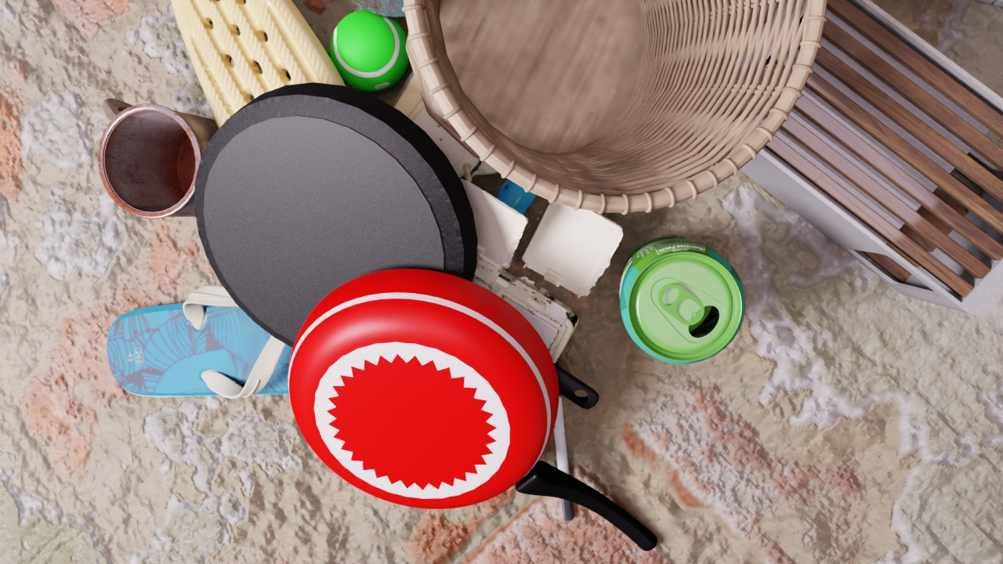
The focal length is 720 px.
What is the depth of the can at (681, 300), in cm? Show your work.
Edge pixels: (681, 237), (681, 364)
Physical size parallel to the image plane ≈ 9.4 cm
Size in the image = 364 − 237 = 127 px
Depth = focal length × physical size / size in the image = 720 × 9.4 / 127 = 53.3 cm
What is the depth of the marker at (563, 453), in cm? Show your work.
Edge pixels: (558, 403), (571, 518)
Physical size parallel to the image plane ≈ 10.3 cm
Size in the image = √((571 − 558)² + (518 − 403)²) = 116 px
Depth = focal length × physical size / size in the image = 720 × 10.3 / 116 = 63.9 cm
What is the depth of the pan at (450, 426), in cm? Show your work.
Edge pixels: (306, 320), (655, 544)
Physical size parallel to the image plane ≈ 32.7 cm
Size in the image = √((655 − 306)² + (544 − 320)²) = 415 px
Depth = focal length × physical size / size in the image = 720 × 32.7 / 415 = 56.7 cm
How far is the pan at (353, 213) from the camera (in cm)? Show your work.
Edge pixels: (205, 254), (453, 167)
Physical size parallel to the image plane ≈ 20.1 cm
Size in the image = √((453 − 205)² + (254 − 167)²) = 263 px
Depth = focal length × physical size / size in the image = 720 × 20.1 / 263 = 55.0 cm
